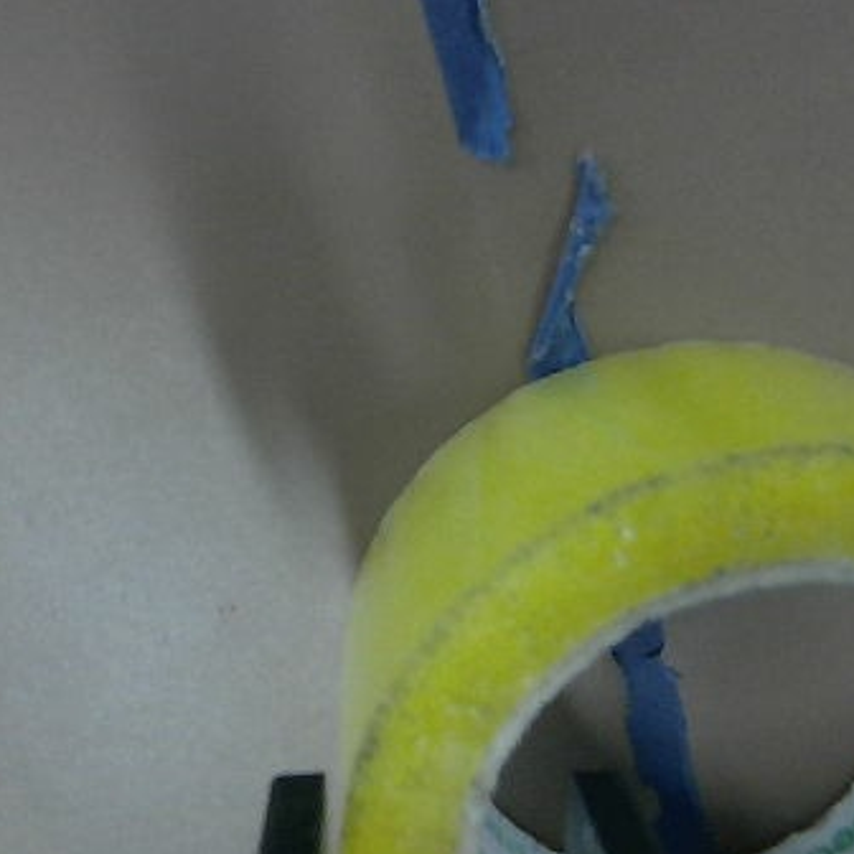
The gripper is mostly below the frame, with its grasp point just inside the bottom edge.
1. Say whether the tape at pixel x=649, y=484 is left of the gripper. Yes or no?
No
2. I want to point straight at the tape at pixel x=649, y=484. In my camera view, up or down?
Up
